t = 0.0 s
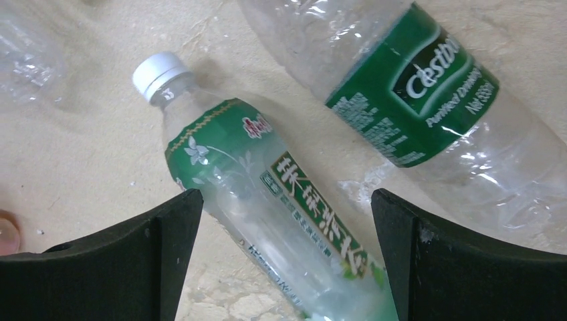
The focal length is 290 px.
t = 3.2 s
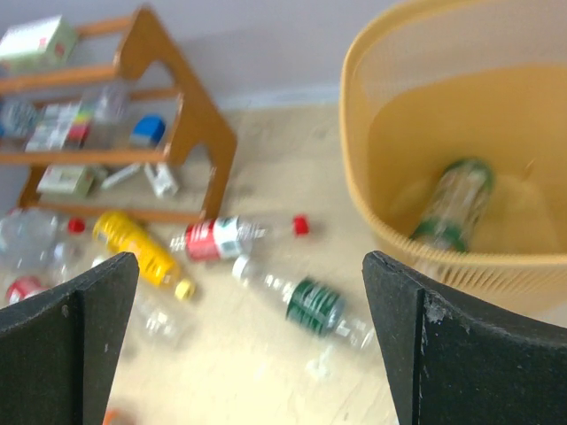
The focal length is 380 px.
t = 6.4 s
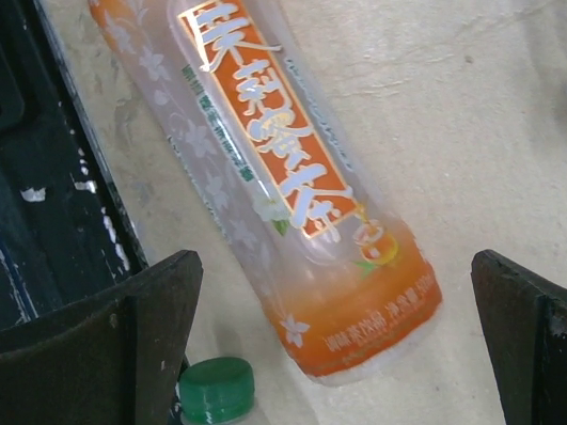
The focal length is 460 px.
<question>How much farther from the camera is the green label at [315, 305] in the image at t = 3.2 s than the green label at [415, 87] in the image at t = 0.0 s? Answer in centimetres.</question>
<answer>36.8 centimetres</answer>
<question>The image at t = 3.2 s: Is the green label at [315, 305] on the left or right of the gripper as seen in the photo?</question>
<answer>Right</answer>
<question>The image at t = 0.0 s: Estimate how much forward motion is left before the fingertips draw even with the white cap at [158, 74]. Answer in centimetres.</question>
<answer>5.3 centimetres</answer>
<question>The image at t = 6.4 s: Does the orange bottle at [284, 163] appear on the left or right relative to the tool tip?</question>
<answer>Left</answer>
